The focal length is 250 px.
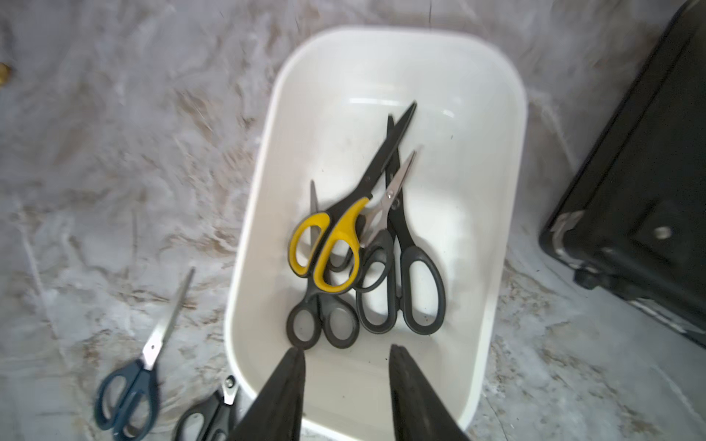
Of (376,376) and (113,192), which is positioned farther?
(113,192)

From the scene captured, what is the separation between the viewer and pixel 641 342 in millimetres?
180

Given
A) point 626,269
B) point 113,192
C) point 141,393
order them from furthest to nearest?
1. point 113,192
2. point 141,393
3. point 626,269

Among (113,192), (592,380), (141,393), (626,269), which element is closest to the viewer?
(626,269)

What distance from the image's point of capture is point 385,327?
0.664 feet

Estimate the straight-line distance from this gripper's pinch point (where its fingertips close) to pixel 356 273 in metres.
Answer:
0.101

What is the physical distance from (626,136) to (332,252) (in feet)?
0.716

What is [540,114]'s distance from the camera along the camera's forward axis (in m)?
0.204

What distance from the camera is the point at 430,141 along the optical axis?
21.8 centimetres

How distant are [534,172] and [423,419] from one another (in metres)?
0.211

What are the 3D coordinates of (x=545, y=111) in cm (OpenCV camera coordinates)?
(16.3, -8.3, 20.4)

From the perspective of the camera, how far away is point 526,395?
19.1cm

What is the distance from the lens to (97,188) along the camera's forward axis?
284 mm

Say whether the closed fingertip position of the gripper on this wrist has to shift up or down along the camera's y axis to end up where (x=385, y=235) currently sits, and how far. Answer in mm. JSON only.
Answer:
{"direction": "up", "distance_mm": 39}

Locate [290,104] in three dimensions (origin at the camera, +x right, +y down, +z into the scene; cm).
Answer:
(-4.5, -8.4, 19.3)

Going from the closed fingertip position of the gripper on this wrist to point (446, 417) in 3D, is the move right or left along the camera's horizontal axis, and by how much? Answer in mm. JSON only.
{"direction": "right", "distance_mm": 24}

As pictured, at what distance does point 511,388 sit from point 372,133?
8.90 inches

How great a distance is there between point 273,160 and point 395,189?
100 mm

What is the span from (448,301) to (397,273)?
4.7 centimetres

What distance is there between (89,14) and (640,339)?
638 mm

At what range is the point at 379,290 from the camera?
0.217 meters

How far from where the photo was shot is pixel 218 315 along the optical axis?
0.245m

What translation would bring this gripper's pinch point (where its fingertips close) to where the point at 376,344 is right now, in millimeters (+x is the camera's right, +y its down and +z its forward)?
(24, 51, 120)

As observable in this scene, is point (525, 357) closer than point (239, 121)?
Yes

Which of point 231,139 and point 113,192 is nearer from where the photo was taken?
point 231,139

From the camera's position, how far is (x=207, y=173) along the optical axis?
0.260 metres

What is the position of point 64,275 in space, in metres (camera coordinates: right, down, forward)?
(-0.326, 0.060, 0.283)
